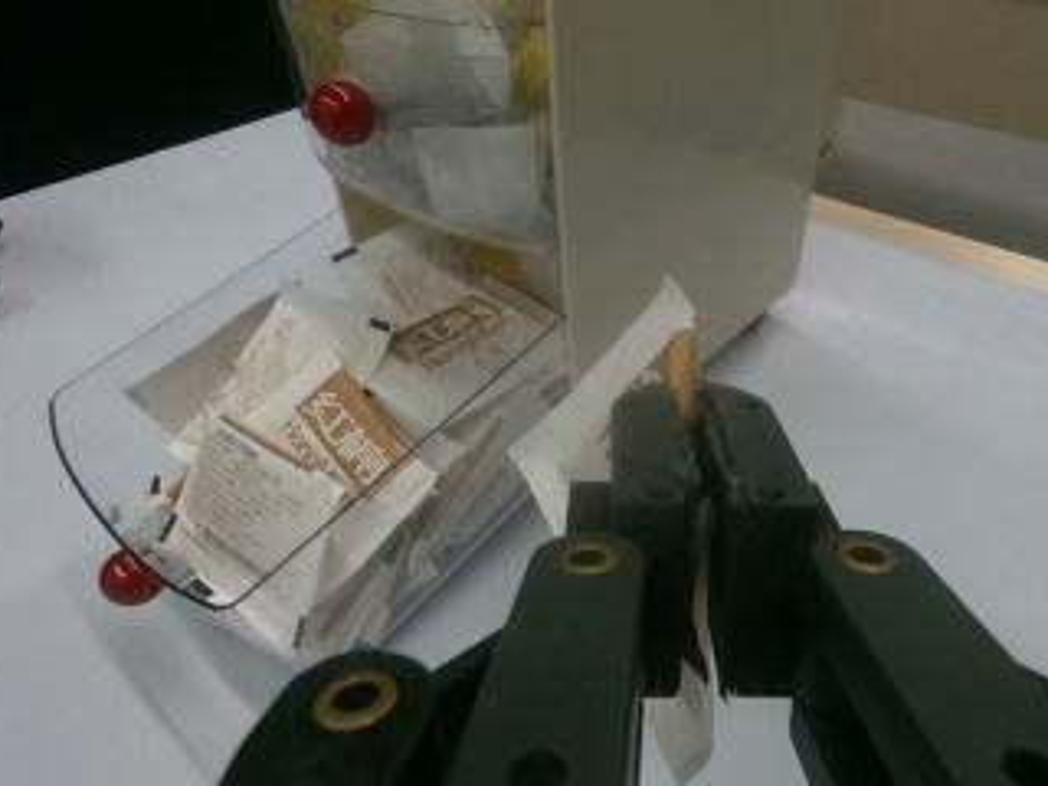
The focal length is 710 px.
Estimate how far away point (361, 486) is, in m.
0.206
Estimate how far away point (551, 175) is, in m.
0.187
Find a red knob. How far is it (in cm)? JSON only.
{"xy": [342, 109], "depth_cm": 19.1}
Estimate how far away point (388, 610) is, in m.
0.215
